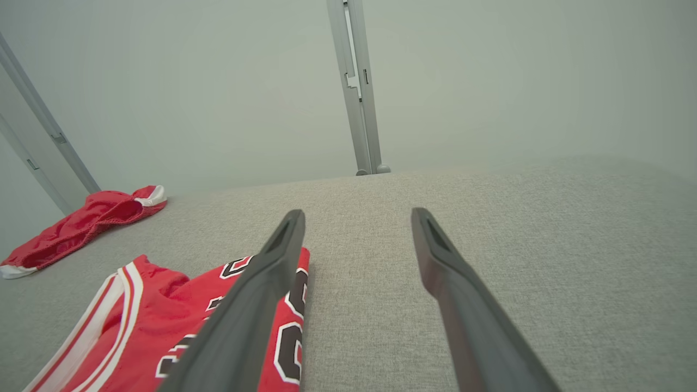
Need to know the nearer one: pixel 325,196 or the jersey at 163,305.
The jersey at 163,305 is nearer.
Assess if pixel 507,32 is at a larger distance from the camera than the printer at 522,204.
I can't spot any printer.
